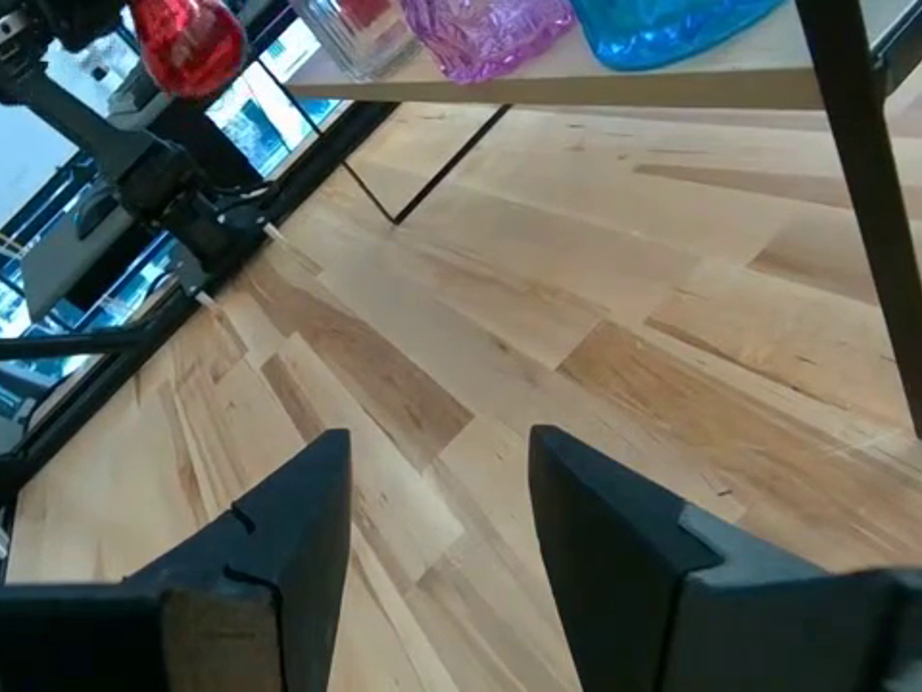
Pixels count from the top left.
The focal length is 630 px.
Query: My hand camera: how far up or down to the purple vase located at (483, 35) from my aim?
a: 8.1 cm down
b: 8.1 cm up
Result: b
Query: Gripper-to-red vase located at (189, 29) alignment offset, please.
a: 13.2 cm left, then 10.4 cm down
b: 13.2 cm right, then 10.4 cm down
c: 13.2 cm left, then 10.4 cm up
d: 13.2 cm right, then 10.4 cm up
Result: c
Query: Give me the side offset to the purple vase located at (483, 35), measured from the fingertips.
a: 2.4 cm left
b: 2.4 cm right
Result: b
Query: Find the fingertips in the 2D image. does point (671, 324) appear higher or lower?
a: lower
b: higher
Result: b
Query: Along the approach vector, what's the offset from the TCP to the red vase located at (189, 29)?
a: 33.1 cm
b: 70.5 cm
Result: a
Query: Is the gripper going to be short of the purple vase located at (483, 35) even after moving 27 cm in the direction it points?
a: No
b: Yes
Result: a
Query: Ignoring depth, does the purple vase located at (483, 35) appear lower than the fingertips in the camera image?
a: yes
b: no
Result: b
